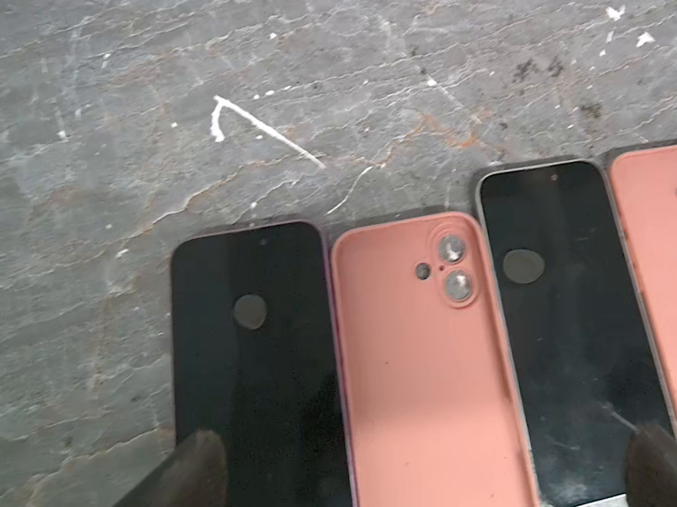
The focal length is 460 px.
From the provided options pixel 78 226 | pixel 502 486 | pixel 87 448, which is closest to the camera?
pixel 502 486

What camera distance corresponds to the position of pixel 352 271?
0.748 feet

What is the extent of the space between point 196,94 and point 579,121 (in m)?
0.21

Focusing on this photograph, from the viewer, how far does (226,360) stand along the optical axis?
0.22m

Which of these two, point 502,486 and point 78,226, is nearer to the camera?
point 502,486

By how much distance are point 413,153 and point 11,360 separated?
7.95 inches

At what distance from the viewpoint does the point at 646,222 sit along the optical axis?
0.22 m

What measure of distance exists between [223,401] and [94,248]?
0.09m

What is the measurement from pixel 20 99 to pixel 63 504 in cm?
18.2

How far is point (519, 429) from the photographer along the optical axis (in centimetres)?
20.4

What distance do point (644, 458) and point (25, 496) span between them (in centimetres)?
23.6

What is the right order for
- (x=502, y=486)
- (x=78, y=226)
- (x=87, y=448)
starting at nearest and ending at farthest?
1. (x=502, y=486)
2. (x=87, y=448)
3. (x=78, y=226)

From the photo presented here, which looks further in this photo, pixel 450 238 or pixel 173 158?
pixel 173 158

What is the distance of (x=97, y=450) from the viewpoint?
226 mm

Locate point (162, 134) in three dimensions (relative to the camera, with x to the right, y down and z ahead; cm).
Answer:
(-8.8, -6.0, 25.6)

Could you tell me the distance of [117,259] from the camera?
243 mm

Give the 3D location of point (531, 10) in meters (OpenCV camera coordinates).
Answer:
(0.119, -0.140, 0.254)

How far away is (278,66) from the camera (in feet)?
0.85

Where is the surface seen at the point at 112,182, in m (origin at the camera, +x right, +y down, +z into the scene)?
(-0.109, -0.035, 0.252)

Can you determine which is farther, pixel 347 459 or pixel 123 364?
pixel 123 364

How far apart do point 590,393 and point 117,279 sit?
226mm

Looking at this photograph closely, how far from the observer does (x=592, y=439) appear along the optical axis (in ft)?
0.66

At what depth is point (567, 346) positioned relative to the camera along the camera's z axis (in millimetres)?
208
